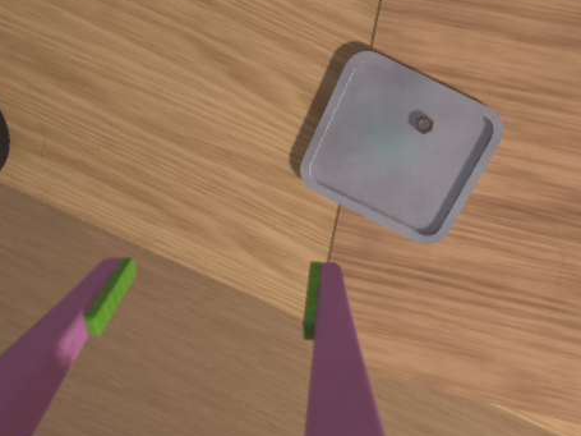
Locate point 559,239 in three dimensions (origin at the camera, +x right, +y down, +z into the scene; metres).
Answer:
(0.215, 0.018, 0.377)

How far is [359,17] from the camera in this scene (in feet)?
1.205

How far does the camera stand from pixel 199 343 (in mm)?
1299

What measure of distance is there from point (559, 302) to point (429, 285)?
0.107 metres

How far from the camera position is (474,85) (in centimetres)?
36.0

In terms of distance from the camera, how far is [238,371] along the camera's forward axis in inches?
51.10

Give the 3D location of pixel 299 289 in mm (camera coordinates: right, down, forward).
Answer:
(9, 63, 441)

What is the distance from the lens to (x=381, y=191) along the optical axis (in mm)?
395

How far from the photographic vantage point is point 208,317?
1272mm

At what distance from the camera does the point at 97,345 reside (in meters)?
1.368

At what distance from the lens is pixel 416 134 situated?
14.83 inches
